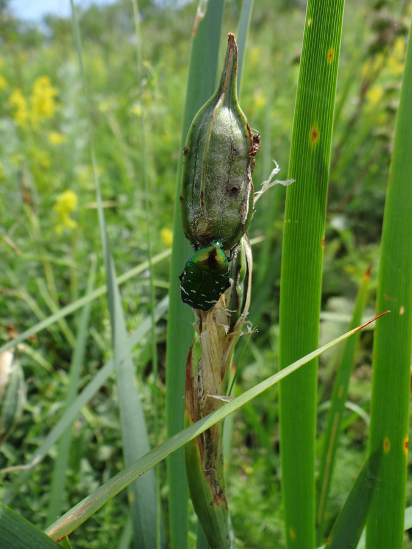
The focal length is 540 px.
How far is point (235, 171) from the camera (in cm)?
12.6
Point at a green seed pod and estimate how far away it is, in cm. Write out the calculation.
Pixel: (218, 166)
Edges: (207, 244), (231, 34)
Span in the image = √((231 − 207)² + (244 − 34)²) = 211 px
Real span ≈ 4.9 cm
Distance = focal length × real span / span in the image = 540 × 4.9 / 211 = 12.5 cm
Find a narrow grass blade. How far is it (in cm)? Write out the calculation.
Pixel: (126, 371)
Edges: (74, 8), (151, 546)
Span in the image = √((151 − 74)² + (546 − 8)²) = 543 px
Real span ≈ 19.7 cm
Distance = focal length × real span / span in the image = 540 × 19.7 / 543 = 19.6 cm
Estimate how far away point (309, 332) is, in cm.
16.0
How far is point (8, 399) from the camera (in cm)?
28.8
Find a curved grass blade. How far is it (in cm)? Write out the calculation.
Pixel: (173, 445)
Edges: (46, 531), (388, 311)
Span in the image = √((388 − 46)² + (531 − 311)²) = 407 px
Real span ≈ 10.1 cm
Distance = focal length × real span / span in the image = 540 × 10.1 / 407 = 13.4 cm
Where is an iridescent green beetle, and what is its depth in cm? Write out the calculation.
Pixel: (205, 277)
Edges: (193, 308), (219, 240)
Span in the image = √((219 − 193)² + (308 − 240)²) = 73 px
Real span ≈ 1.7 cm
Distance = focal length × real span / span in the image = 540 × 1.7 / 73 = 12.6 cm
